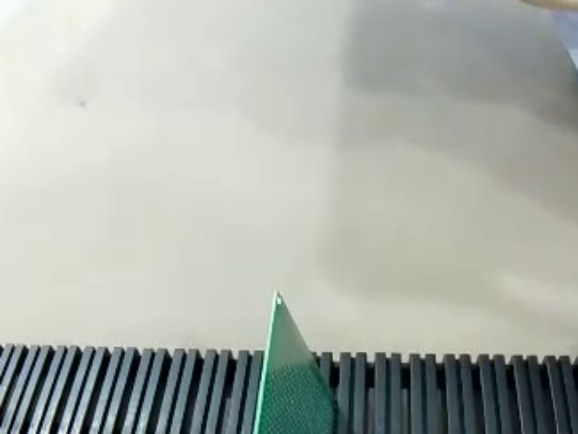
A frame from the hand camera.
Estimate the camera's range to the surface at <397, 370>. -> 27.6 cm
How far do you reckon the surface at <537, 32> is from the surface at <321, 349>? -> 38.9 cm
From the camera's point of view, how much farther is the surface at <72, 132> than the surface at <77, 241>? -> 9.5 cm
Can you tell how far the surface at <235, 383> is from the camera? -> 28.0 cm
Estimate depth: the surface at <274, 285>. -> 34.8 cm
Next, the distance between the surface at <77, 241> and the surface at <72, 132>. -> 13.2 cm
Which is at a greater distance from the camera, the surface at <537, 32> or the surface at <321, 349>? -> the surface at <537, 32>
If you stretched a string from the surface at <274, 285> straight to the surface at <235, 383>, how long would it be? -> 7.9 cm
